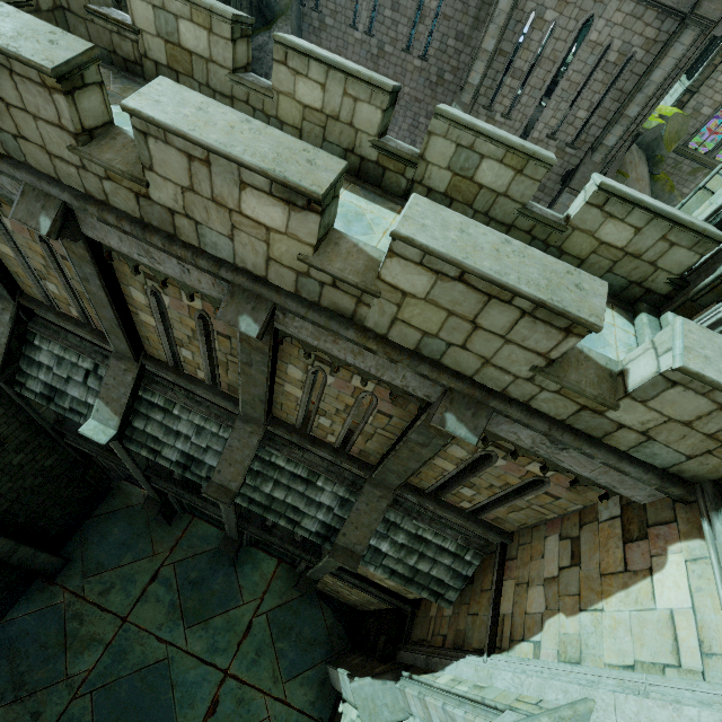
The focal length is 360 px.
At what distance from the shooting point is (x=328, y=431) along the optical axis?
301 inches

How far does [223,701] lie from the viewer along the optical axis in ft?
42.4

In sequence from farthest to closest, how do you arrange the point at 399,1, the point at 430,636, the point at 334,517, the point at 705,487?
1. the point at 399,1
2. the point at 430,636
3. the point at 334,517
4. the point at 705,487

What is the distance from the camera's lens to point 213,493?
8203mm

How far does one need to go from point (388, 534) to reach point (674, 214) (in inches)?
326

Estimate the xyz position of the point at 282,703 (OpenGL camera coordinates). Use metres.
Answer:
(-2.88, -12.57, -13.26)

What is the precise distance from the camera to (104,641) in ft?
42.8

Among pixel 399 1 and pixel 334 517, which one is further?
pixel 399 1

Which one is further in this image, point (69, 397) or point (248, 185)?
point (69, 397)

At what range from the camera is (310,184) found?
355 centimetres

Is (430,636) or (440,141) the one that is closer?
(440,141)

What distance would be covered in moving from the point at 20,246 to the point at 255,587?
14.4m

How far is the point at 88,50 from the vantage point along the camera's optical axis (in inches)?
152

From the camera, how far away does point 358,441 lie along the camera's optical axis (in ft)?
24.5

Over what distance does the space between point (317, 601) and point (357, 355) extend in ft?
47.8

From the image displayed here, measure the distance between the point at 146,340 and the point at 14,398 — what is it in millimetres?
5490

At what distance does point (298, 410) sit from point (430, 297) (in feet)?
14.4

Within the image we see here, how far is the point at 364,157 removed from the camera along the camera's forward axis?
6.49m

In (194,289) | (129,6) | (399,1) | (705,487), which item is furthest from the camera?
(399,1)

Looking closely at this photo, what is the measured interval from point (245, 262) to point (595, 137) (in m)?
19.2

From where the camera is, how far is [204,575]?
14.8m

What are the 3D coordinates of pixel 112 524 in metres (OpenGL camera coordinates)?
(-10.38, -6.81, -15.07)

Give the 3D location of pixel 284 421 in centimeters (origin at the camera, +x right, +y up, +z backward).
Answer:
(-171, -135, -810)
